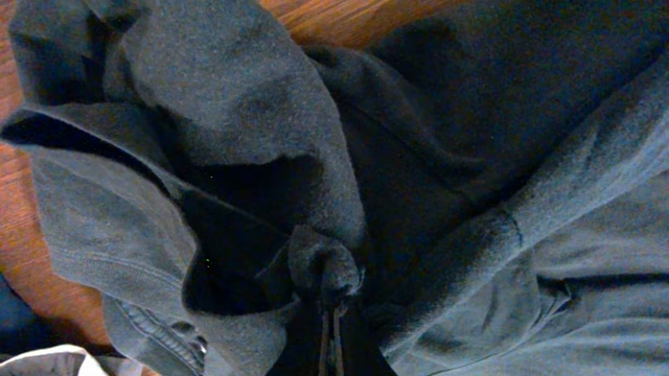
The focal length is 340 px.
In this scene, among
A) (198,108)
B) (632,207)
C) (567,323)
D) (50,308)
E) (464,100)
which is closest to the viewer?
(198,108)

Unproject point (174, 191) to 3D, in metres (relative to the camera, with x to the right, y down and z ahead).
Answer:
(-0.066, 0.001, 0.138)

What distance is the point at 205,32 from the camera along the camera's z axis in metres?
0.118

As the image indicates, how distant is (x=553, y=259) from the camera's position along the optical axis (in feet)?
0.614

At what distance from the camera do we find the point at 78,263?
0.166 m

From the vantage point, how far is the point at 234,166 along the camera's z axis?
142 mm

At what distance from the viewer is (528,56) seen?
142mm

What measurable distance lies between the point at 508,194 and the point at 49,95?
20.5 centimetres

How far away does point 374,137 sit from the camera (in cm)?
15.7

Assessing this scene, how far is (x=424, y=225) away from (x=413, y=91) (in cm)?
6.1

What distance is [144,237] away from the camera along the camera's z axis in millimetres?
163

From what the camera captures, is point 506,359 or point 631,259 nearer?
point 631,259

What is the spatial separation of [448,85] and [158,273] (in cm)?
17.0

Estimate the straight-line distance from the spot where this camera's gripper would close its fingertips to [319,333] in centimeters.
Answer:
2.7

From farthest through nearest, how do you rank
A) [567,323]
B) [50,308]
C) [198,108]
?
[50,308] > [567,323] > [198,108]

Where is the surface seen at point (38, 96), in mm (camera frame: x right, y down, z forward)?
(-127, -39, 143)

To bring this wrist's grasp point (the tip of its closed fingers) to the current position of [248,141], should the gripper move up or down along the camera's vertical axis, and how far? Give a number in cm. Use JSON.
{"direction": "up", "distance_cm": 5.3}

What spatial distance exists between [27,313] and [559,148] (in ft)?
1.038

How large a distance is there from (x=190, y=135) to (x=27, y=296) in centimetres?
18.0

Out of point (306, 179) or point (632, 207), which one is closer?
point (306, 179)

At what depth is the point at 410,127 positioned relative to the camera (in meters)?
0.153

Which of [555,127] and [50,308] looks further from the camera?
[50,308]

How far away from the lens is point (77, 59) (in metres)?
0.146

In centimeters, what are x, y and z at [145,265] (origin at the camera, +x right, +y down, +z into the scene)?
(-9.7, 3.9, 17.2)

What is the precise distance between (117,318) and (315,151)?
15.5 cm

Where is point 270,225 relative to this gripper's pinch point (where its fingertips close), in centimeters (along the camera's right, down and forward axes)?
(-2.7, -1.8, 4.8)

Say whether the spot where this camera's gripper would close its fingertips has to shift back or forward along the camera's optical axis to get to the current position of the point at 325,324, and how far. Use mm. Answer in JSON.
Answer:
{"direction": "back", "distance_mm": 22}
